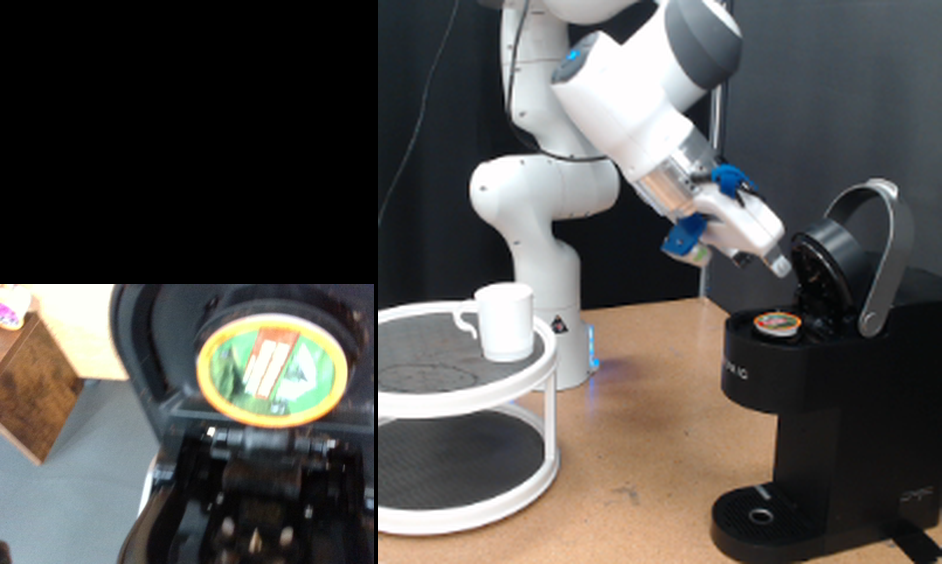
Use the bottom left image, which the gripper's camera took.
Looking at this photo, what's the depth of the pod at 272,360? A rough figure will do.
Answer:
Its depth is about 5 inches.
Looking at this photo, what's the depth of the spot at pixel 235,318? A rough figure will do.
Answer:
Its depth is about 4 inches.
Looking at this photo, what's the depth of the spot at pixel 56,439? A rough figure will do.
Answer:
Its depth is about 23 inches.
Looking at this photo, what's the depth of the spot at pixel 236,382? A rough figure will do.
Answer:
Its depth is about 5 inches.
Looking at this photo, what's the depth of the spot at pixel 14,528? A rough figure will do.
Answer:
Its depth is about 19 inches.
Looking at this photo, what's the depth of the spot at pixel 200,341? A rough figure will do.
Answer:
Its depth is about 5 inches.
